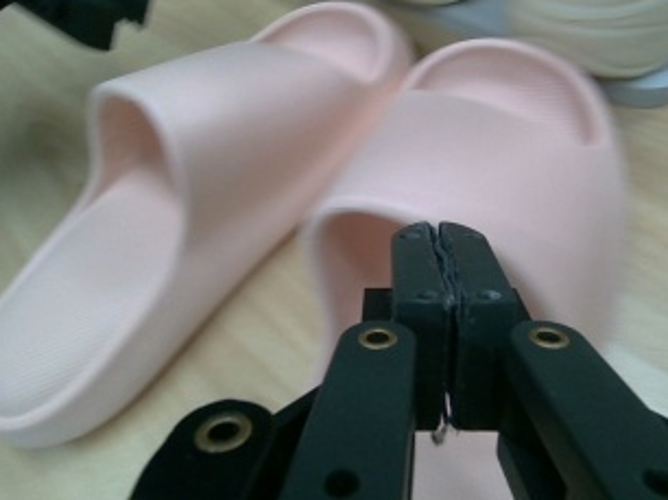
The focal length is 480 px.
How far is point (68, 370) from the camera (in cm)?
20.4
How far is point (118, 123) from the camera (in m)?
0.213
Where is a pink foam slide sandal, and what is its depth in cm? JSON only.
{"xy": [228, 129], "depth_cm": 17.7}
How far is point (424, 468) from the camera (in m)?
0.171
